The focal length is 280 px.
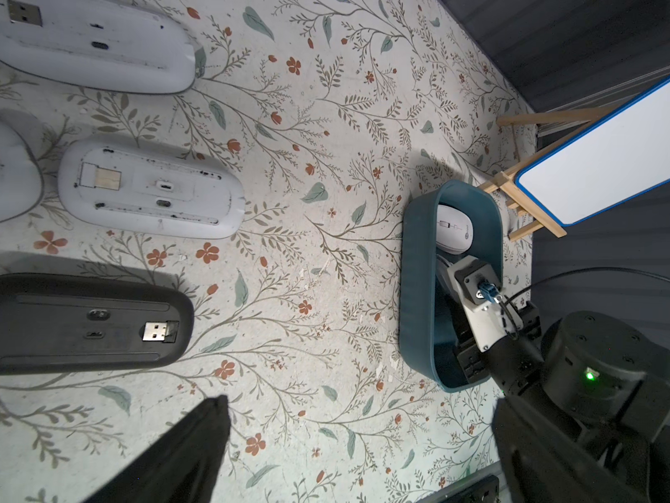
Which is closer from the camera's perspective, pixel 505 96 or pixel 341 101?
pixel 341 101

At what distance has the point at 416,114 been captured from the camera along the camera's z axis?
0.401 metres

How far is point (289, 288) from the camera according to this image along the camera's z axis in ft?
0.946

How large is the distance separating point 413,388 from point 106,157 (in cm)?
39.2

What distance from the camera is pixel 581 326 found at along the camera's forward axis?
204 millimetres

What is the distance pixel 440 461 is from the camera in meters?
0.405

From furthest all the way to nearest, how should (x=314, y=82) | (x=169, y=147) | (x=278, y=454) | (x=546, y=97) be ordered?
(x=546, y=97), (x=314, y=82), (x=278, y=454), (x=169, y=147)

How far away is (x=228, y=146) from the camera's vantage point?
0.262m

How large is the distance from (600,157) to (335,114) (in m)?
0.358

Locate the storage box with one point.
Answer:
[417, 296]

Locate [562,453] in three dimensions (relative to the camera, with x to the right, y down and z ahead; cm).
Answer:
(5.5, 4.5, 6.4)

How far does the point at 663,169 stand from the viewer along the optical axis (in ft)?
1.212

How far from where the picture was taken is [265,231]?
277mm

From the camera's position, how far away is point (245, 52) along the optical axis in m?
0.272

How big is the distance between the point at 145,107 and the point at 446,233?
350 millimetres

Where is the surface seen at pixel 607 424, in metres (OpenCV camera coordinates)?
(0.214, 0.127, 0.204)

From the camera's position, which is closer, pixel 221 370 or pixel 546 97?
pixel 221 370

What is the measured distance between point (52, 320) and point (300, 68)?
28.2 centimetres
